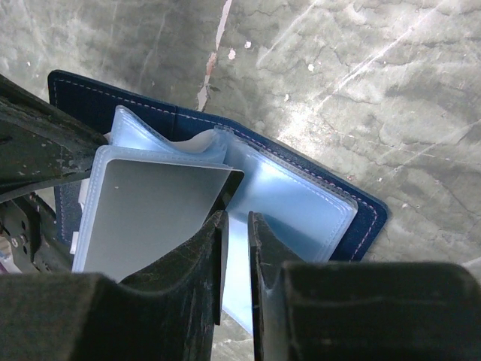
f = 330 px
Should a planner that only sees the right half of the picture be able to grasp the grained navy cover at (86, 98)?
Answer:
no
Which vertical edge of the picture, left or right, is furthest from the grained navy cover at (86, 98)?
Answer:
right
